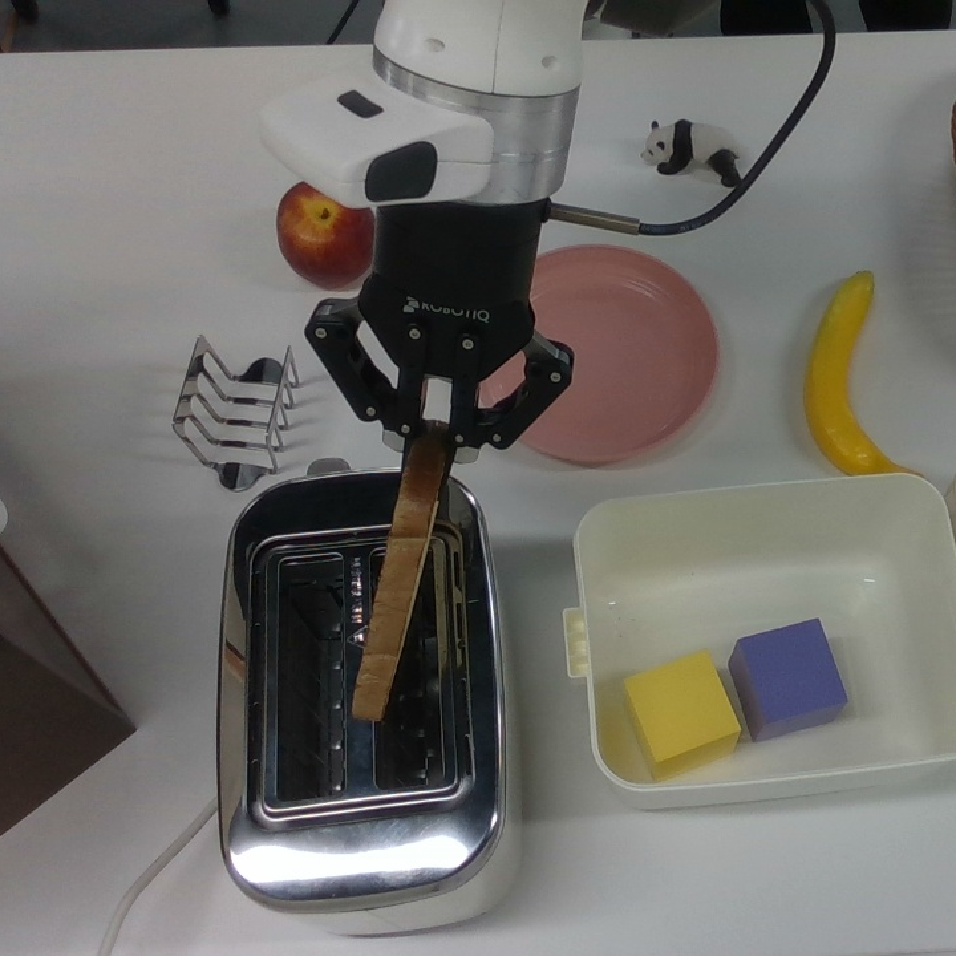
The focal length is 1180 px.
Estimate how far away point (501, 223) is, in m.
0.512
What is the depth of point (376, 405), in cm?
58.9
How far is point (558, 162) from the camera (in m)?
0.511
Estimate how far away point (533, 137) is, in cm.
48.8
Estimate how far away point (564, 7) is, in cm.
46.6
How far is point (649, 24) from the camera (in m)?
0.572
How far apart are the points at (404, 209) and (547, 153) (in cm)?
6.7
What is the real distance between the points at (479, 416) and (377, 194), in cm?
16.2
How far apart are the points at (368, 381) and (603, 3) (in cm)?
21.7
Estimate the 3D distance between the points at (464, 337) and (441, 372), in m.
0.028
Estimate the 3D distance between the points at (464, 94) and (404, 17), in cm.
3.8
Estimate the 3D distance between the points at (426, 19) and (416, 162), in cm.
5.4
